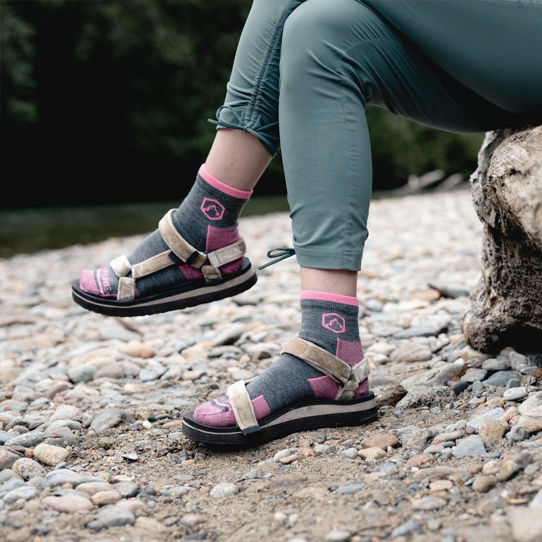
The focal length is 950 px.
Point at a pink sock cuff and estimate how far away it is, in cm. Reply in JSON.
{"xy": [329, 297], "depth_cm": 122.6}
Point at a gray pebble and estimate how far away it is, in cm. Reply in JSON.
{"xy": [66, 478], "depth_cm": 117.0}
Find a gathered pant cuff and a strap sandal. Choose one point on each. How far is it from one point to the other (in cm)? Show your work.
Gathered pant cuff: at (239, 124), depth: about 128.6 cm
Strap sandal: at (292, 412), depth: about 126.3 cm
Offset in the image plane: about 39.3 cm
Depth offset = 128.6 - 126.3 = 2.3 cm
Total distance = sqrt(offset in the image plane^2 + depth offset^2) = sqrt(39.3^2 + 2.3^2) = 39.4 cm
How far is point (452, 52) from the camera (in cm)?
119.6
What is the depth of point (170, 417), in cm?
144.2
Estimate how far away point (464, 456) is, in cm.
112.7
